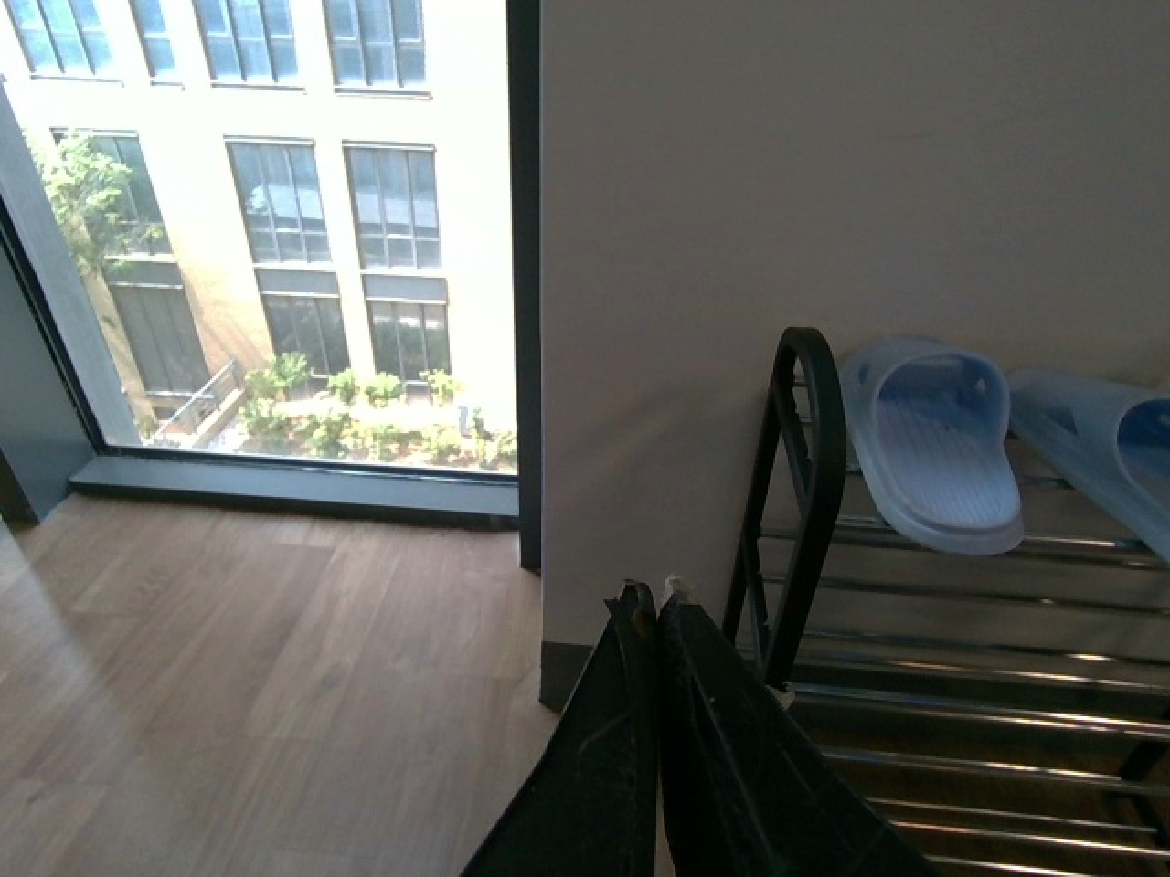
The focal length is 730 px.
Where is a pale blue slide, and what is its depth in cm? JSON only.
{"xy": [927, 402], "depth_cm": 50.0}
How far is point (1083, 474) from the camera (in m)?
0.433
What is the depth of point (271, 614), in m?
1.005
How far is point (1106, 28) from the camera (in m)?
0.435
